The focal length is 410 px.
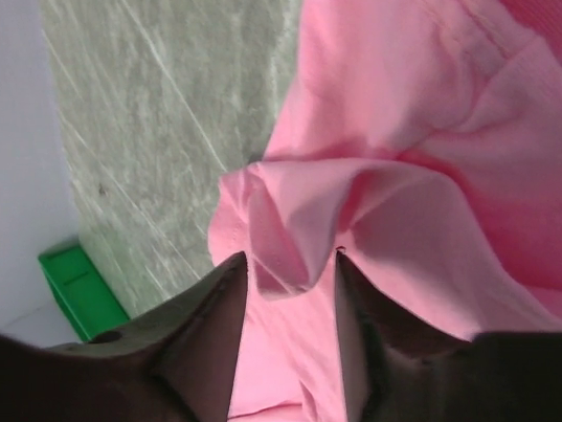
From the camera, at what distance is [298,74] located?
128mm

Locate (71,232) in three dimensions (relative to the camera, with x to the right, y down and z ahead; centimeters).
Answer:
(-33.0, 3.5, 66.7)

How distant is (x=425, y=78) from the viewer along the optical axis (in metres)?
0.079

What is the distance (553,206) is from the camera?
0.092 meters

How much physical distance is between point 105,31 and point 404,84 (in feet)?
0.756

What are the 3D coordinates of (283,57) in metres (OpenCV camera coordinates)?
(0.001, -0.057, 0.152)

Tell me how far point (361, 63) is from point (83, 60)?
26.4 centimetres

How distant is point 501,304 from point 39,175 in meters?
0.528

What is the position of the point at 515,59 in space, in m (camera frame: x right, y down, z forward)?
(0.041, -0.026, 0.069)

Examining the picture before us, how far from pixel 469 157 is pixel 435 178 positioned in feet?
0.044

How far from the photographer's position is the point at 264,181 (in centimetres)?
16.2

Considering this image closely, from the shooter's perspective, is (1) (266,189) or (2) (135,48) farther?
(2) (135,48)

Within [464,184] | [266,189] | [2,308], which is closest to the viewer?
[464,184]

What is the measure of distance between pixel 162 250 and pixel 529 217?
32.3 centimetres

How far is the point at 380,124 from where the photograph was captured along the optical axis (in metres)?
0.104

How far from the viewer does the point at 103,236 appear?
0.531 metres

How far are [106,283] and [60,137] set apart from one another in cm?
30.4

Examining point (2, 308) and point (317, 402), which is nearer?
point (317, 402)

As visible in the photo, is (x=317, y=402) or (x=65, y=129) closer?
(x=317, y=402)

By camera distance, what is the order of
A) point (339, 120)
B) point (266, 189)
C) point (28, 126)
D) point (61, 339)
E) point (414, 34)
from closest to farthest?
point (414, 34)
point (339, 120)
point (266, 189)
point (28, 126)
point (61, 339)

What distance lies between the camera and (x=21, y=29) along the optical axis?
335 millimetres

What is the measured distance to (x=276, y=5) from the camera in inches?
5.63

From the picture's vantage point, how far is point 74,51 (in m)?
0.309
